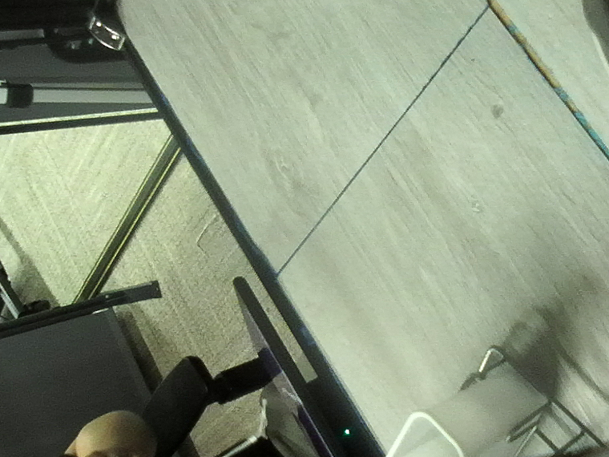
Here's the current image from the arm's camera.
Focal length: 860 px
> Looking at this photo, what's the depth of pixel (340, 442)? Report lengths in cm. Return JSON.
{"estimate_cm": 69.0}
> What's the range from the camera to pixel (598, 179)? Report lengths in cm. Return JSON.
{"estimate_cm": 47.8}
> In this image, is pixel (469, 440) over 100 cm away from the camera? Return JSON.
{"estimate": false}
